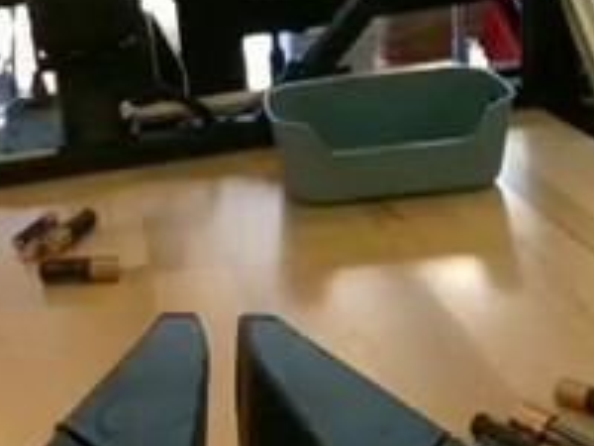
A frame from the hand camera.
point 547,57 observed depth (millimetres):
808
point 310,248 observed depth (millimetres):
594
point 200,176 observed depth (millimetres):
729
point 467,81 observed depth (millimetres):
718
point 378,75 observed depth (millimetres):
725
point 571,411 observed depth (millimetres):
422
